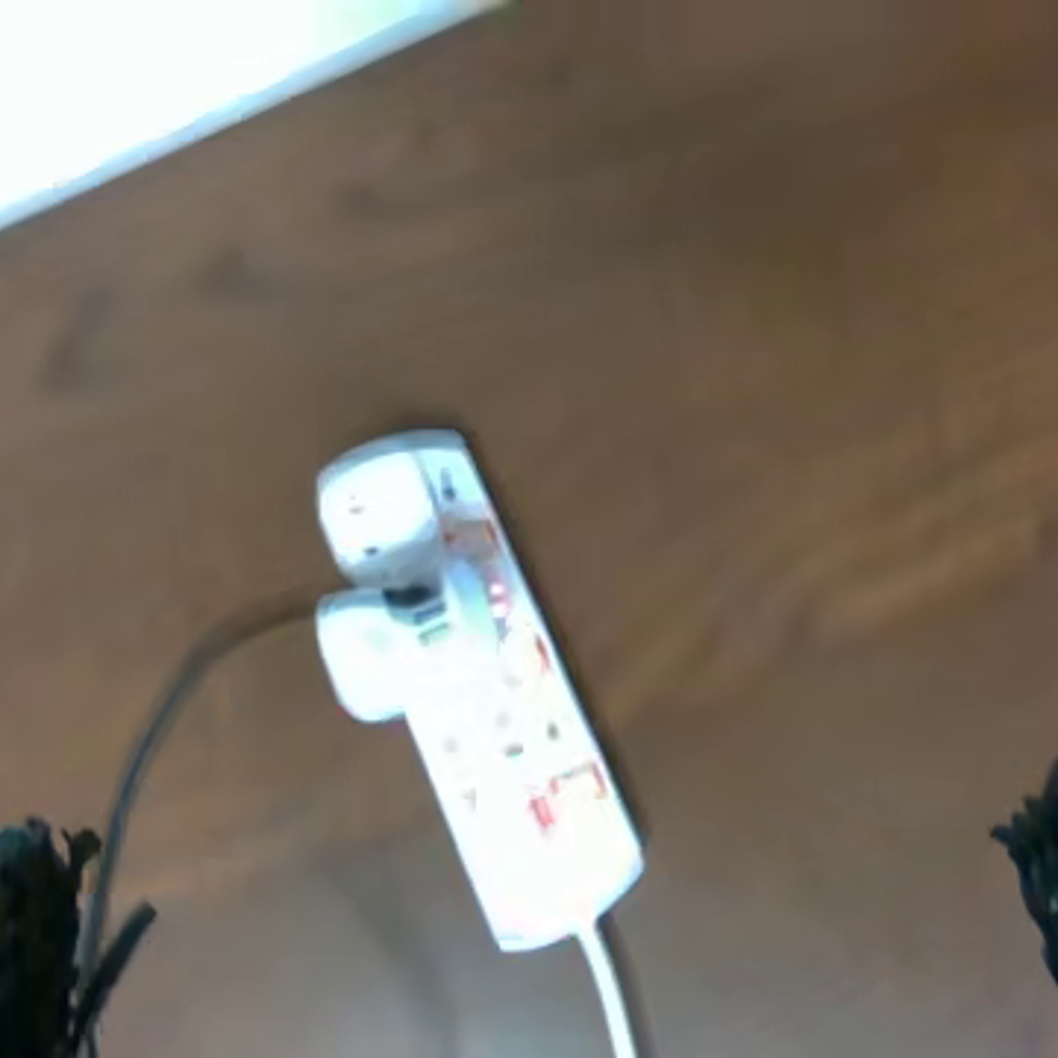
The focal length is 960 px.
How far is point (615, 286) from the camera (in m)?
0.445
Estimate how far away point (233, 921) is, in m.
0.403
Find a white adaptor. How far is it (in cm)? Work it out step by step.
Position in the image: (442, 659)
Edges: (351, 454), (565, 935)
Apparent span = √((565 - 351)² + (935 - 454)²) = 526 px
Actual span ≈ 21.4 cm
Distance from the camera = focal length × actual span / apparent span = 960 × 21.4 / 526 = 39.1 cm
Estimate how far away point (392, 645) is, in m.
0.361
